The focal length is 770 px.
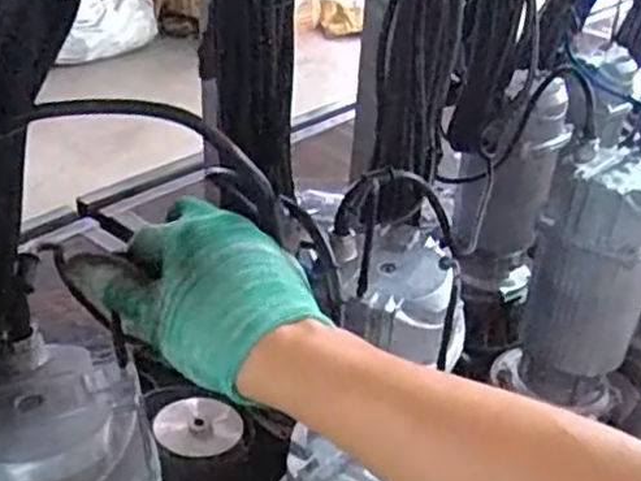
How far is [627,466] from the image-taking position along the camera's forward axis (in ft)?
1.029

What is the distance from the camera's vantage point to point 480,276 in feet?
3.563

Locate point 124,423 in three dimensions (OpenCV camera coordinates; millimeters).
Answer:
(-117, 109, 465)

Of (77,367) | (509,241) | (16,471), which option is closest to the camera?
(16,471)

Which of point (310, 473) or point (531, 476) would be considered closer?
point (531, 476)

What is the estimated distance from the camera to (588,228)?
2.513 ft

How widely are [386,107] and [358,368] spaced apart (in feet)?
1.285

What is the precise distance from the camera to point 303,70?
5.934 feet

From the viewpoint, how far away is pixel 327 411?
37.9 centimetres

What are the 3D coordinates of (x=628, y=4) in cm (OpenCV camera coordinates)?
(47.9, -36.7, 117.6)

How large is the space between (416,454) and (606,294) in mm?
498

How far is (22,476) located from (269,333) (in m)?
0.159

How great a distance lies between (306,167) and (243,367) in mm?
1433

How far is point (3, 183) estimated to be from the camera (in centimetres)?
41.2

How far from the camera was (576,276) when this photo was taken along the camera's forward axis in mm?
791

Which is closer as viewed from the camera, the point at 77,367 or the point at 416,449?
the point at 416,449

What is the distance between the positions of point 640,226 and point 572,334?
146mm

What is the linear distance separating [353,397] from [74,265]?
175 mm

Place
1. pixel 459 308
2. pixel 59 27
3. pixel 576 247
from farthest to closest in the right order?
pixel 576 247 → pixel 459 308 → pixel 59 27

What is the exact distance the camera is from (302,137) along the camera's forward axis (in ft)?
5.953

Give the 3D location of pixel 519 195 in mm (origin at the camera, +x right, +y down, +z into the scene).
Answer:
(271, -61, 1036)

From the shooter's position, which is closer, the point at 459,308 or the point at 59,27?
the point at 59,27

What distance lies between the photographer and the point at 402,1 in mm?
668
